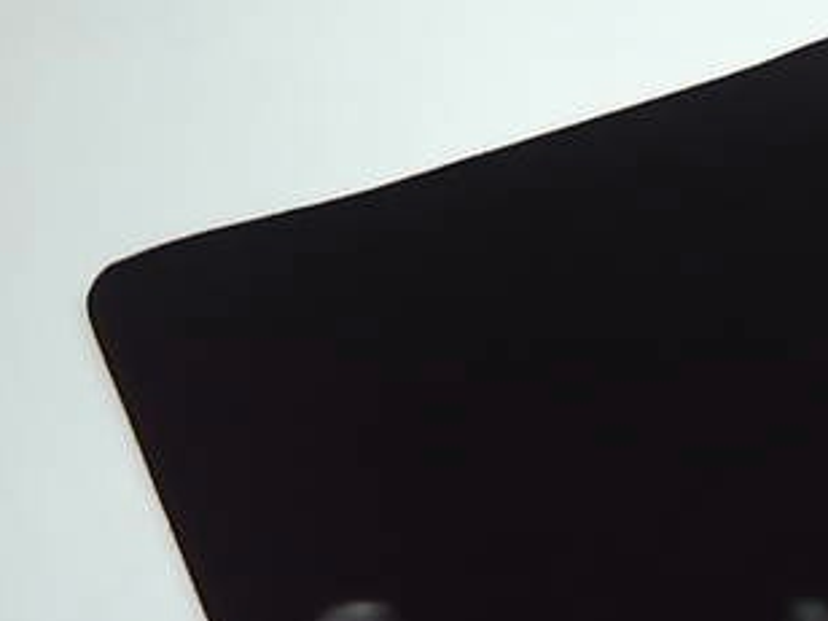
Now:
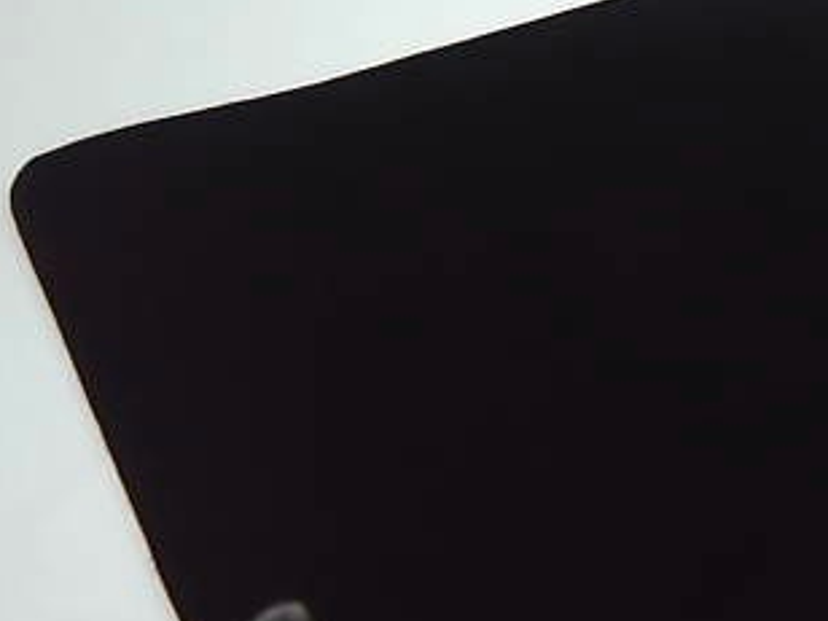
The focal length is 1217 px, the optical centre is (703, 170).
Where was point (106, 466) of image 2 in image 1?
[171, 556]
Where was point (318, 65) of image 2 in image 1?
[367, 173]
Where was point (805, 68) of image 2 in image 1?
out of view
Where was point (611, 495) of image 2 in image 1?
[650, 583]
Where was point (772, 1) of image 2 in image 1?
[803, 99]
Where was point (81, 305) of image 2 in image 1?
[150, 401]
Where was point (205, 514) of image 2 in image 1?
[263, 602]
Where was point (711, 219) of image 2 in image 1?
[745, 310]
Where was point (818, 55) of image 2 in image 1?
out of view
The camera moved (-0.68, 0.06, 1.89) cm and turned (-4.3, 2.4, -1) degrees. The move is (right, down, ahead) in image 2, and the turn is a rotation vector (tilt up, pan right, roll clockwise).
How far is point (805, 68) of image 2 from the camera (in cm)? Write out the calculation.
In image 1: out of view, so can't triangulate
Estimated depth ≈ 49.7 cm
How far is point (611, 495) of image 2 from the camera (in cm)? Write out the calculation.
In image 1: (650, 583)
Lens distortion: small
Corrected for the turn = (650, 583) rotated by (4.3, -2.4, 1) degrees = (594, 483)
Disparity in x = 594 - 611 = -17 px
Pixels from centre = 594 - 703 = -109 px
Depth = (focal length · move right - pixels from centre · move ahead) / disparity = (1217 · (-0.68) - (-109) · 1.89) / (-17) = (-827.56 - (-206.01)) / (-17) = -621.55 / (-17) = 36.6 cm
